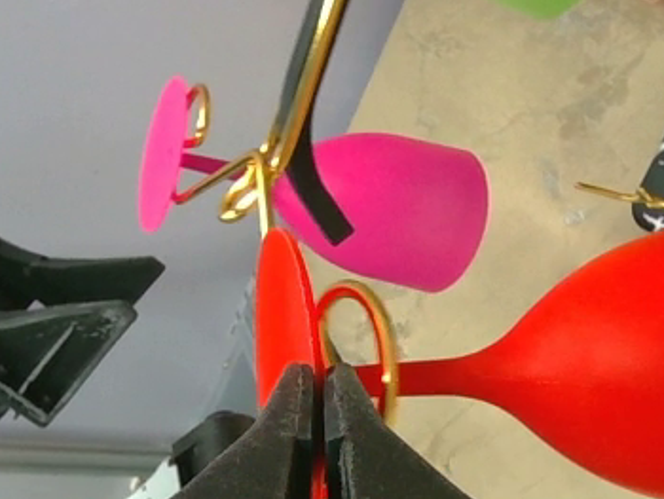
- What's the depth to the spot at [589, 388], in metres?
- ~0.165m
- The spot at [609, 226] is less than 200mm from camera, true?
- nope
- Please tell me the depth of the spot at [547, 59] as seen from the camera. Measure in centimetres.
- ~54.9cm
